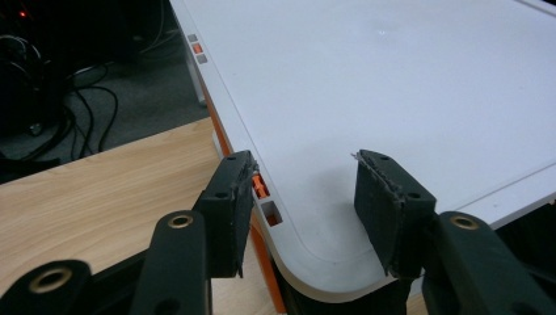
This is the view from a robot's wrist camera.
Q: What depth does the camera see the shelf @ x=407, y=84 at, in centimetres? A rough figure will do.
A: approximately 19 cm
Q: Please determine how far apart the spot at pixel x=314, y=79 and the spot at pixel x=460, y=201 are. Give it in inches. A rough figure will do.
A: approximately 4 in
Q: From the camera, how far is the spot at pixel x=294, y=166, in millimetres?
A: approximately 137 mm
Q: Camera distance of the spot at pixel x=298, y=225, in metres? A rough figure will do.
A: approximately 0.10 m
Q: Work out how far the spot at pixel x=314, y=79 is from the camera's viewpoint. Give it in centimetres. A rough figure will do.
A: approximately 19 cm
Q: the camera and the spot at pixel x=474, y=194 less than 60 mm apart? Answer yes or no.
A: no
